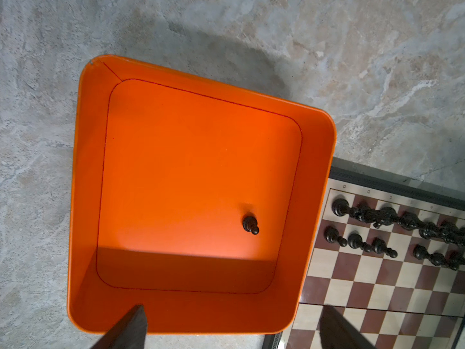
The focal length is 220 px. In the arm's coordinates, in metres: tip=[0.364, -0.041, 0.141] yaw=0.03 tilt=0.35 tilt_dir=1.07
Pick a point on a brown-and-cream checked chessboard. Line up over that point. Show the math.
Brown-and-cream checked chessboard: pixel (401, 298)
Going straight down, the gripper lands at: (207, 222)
Gap right in the image ≈ 0.242 m
Gap up in the image ≈ -0.105 m
Image right, in the arm's axes = (cos(yaw), sin(yaw)) = (cos(0.03), sin(0.03)) = (1.000, 0.030)
Image up, in the arm's axes = (-sin(yaw), cos(yaw)) = (-0.030, 1.000)
Move = gap right · image right + gap up · image up = 0.242 · (1.000, 0.030) + (-0.105) · (-0.030, 1.000) = (0.245, -0.098) m
Goal = tip + move = (0.364, -0.041) + (0.245, -0.098) = (0.609, -0.139) m
Distance to move = √(0.245² + (-0.098)²) = 0.264 m
Lined up before the move (within 0.02 m)? 0.264 ≥ 0.02, so no
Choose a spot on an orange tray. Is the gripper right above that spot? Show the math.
Orange tray: pixel (195, 152)
Going straight down, the gripper lands at: (207, 222)
Gap right in the image ≈ -0.010 m
Gap up in the image ≈ 0.065 m
Image right, in the arm's axes = (cos(yaw), sin(yaw)) = (cos(0.03), sin(0.03)) = (1.000, 0.030)
Image up, in the arm's axes = (-sin(yaw), cos(yaw)) = (-0.030, 1.000)
Move = gap right · image right + gap up · image up = -0.010 · (1.000, 0.030) + 0.065 · (-0.030, 1.000) = (-0.012, 0.065) m
Goal = tip + move = (0.364, -0.041) + (-0.012, 0.065) = (0.352, 0.024) m
Distance to move = √((-0.012)² + 0.065²) = 0.066 m
Lined up (within 0.02 m)? 0.066 ≥ 0.02, so no
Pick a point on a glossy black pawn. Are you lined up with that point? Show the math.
Glossy black pawn: pixel (332, 234)
Going straight down, the gripper lands at: (207, 222)
Gap right in the image ≈ 0.129 m
Gap up in the image ≈ -0.014 m
Image right, in the arm's axes = (cos(yaw), sin(yaw)) = (cos(0.03), sin(0.03)) = (1.000, 0.030)
Image up, in the arm's axes = (-sin(yaw), cos(yaw)) = (-0.030, 1.000)
Move = gap right · image right + gap up · image up = 0.129 · (1.000, 0.030) + (-0.014) · (-0.030, 1.000) = (0.129, -0.010) m
Goal = tip + move = (0.364, -0.041) + (0.129, -0.010) = (0.493, -0.051) m
Distance to move = √(0.129² + (-0.010)²) = 0.129 m
Lined up (within 0.02 m)? 0.129 ≥ 0.02, so no
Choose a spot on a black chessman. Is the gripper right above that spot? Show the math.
Black chessman: pixel (379, 245)
Going straight down, the gripper lands at: (207, 222)
Gap right in the image ≈ 0.191 m
Gap up in the image ≈ -0.031 m
Image right, in the arm's axes = (cos(yaw), sin(yaw)) = (cos(0.03), sin(0.03)) = (1.000, 0.030)
Image up, in the arm's axes = (-sin(yaw), cos(yaw)) = (-0.030, 1.000)
Move = gap right · image right + gap up · image up = 0.191 · (1.000, 0.030) + (-0.031) · (-0.030, 1.000) = (0.192, -0.025) m
Goal = tip + move = (0.364, -0.041) + (0.192, -0.025) = (0.556, -0.066) m
Distance to move = √(0.192² + (-0.025)²) = 0.194 m
Lined up (within 0.02 m)? 0.194 ≥ 0.02, so no
